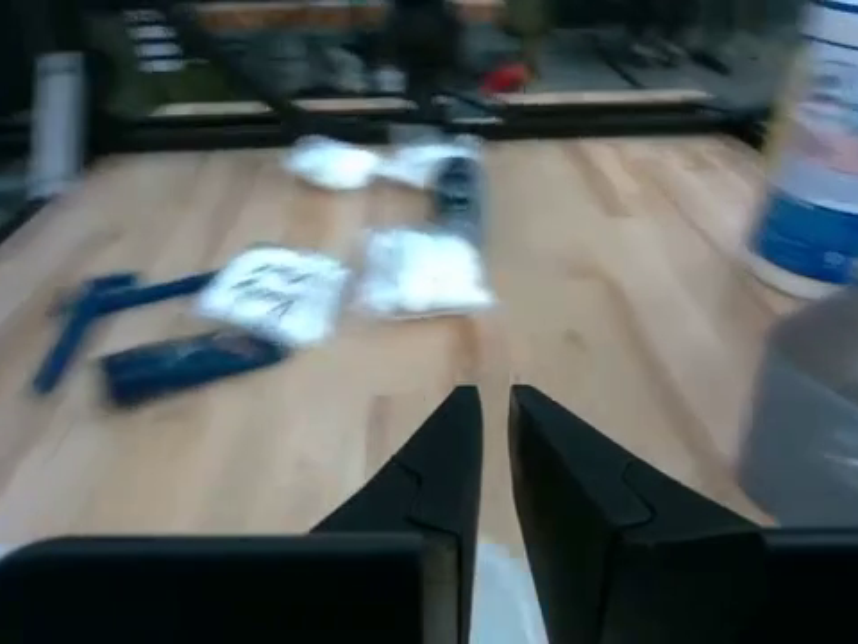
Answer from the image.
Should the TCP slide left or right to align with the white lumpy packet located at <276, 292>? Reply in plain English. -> My answer: left.
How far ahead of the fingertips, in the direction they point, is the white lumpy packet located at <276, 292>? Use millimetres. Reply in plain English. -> 262 mm.
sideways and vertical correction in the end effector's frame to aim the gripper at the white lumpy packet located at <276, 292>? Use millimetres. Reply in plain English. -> It's 122 mm to the left and 61 mm down.
